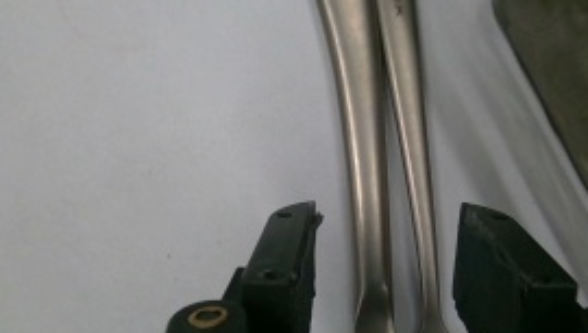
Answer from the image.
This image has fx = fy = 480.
1. Compute the depth of the point at (262, 66) in camera coordinates. (Unit: inches) Digits only.
6
2. Find the distance between the point at (127, 9) and the camera. (Unit: inches) Digits only.
6
3. If I'm looking through this camera, how far away is the point at (25, 203) in inches? Digits only.
6
4. how far is the point at (456, 96) from the point at (225, 33) in real life
(Unit: inches) Digits only.
3
5. How far does the camera sit from the point at (456, 96) in inches? Digits only.
6
